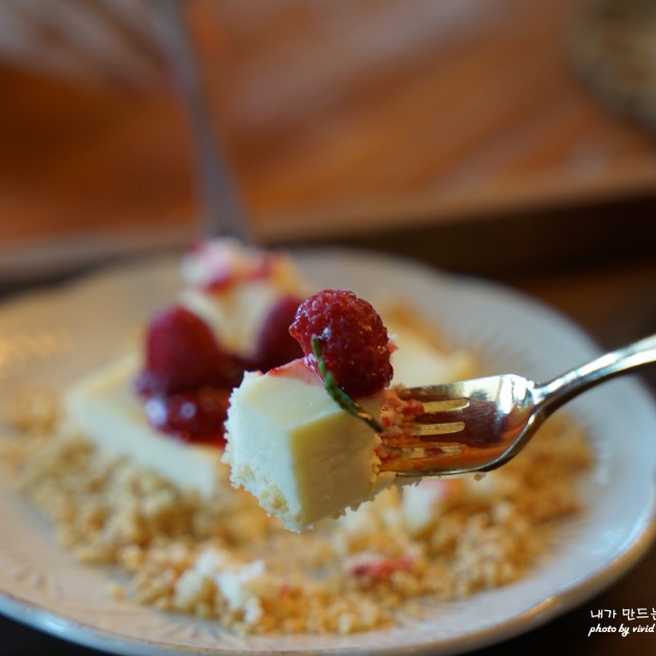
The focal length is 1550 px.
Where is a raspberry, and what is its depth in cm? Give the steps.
Position in the image: (346, 341)
Endpoints: (310, 296), (384, 387)
Span in the image = sqrt((384 - 310)^2 + (387 - 296)^2) = 117 px
Actual span: about 2.1 cm
Distance = focal length * actual span / span in the image = 1550 * 2.1 / 117 = 27.8 cm
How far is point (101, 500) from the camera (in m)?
0.37
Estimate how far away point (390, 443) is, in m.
0.29
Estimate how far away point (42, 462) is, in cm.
37.9
